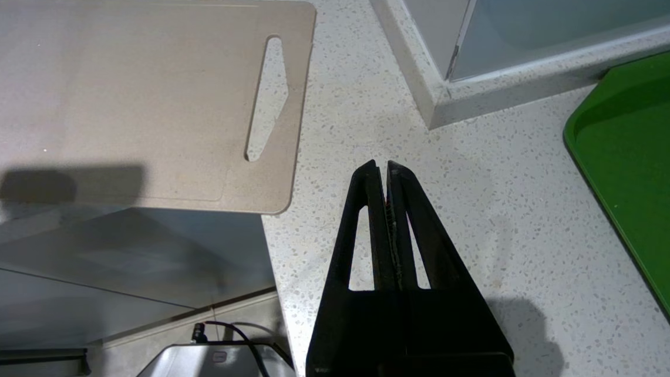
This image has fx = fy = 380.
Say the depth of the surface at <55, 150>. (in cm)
36.9 centimeters
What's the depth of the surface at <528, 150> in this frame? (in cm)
35.1 centimeters
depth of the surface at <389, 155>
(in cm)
35.4 centimeters
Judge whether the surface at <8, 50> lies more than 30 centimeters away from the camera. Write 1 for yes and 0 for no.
1
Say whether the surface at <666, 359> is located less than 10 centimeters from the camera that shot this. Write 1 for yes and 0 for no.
0
